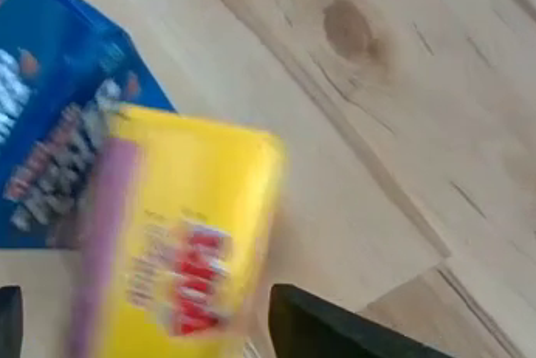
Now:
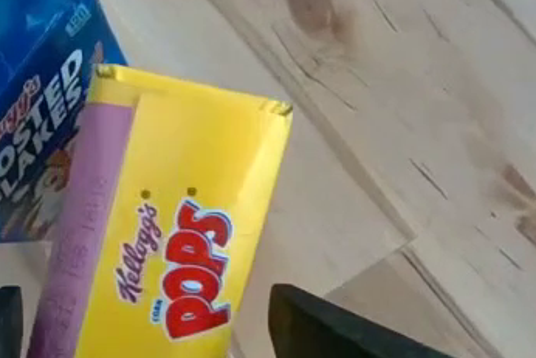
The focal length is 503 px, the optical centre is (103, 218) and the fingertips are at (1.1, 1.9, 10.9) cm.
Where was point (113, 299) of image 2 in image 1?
[126, 305]
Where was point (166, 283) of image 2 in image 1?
[172, 292]
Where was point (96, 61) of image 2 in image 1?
[129, 92]
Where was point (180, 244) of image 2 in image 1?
[185, 258]
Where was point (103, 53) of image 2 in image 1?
[138, 83]
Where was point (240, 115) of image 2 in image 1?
[235, 149]
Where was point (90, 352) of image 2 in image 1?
[105, 350]
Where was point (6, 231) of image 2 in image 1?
[54, 239]
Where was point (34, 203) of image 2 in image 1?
[79, 216]
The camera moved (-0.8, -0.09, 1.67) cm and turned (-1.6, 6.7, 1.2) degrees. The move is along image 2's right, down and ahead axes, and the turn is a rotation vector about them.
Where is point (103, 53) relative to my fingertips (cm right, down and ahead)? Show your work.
Same point in image 1: (138, 83)
Lens distortion: small
With the camera's turn undone = (138, 83) rotated by (1.6, -6.7, -1.2) degrees = (76, 68)
Parallax in x = 76 - 103 = -27 px
Pixels from centre = 76 - 103 = -27 px
Depth = (focal length * move right - pixels from centre * move ahead) / parallax = (503 * (-0.8) - (-27) * 1.67) / (-27) = (-402.4 - (-45.09)) / (-27) = -357.31 / (-27) = 13.2 cm
Right of the camera = (x - centre x) * depth / focal length = (103 - 103) * 13.2 / 503 = 0.0 cm
Down from the camera = (y - centre y) * depth / focal length = (53 - 218) * 13.2 / 503 = -4.3 cm
From the fingertips = (right, down, depth) - fingertips = (0.0, -4.3, 13.2) - (1.1, 1.9, 10.9) = (-1.1, -6.2, 2.3) cm
Between the fingers? no
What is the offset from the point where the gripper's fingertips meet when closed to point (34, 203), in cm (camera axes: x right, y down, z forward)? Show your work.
Same point in image 1: (79, 216)
Lens distortion: small
With the camera's turn undone = (79, 216) rotated by (1.6, -6.7, -1.2) degrees = (19, 203)
Parallax in x = 19 - 34 = -15 px
Pixels from centre = 19 - 103 = -84 px
Depth = (focal length * move right - pixels from centre * move ahead) / parallax = (503 * (-0.8) - (-84) * 1.67) / (-15) = (-402.4 - (-140.28)) / (-15) = -262.12 / (-15) = 17.5 cm
Right of the camera = (x - centre x) * depth / focal length = (34 - 103) * 17.5 / 503 = -2.4 cm
Down from the camera = (y - centre y) * depth / focal length = (203 - 218) * 17.5 / 503 = -0.5 cm
From the fingertips = (right, down, depth) - fingertips = (-2.4, -0.5, 17.5) - (1.1, 1.9, 10.9) = (-3.5, -2.4, 6.6) cm
Between the fingers? no
